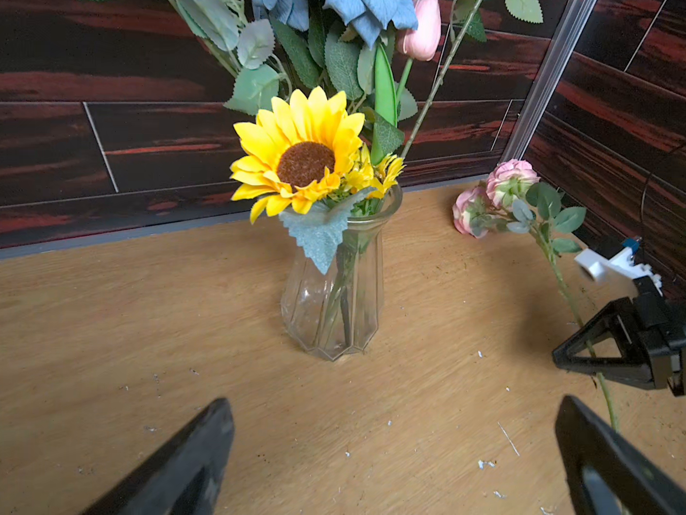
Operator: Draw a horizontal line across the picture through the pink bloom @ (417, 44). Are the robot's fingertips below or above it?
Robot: below
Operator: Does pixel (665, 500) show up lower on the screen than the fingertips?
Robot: yes
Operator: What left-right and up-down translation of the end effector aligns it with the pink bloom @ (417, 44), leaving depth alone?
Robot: right: 2 cm, up: 9 cm
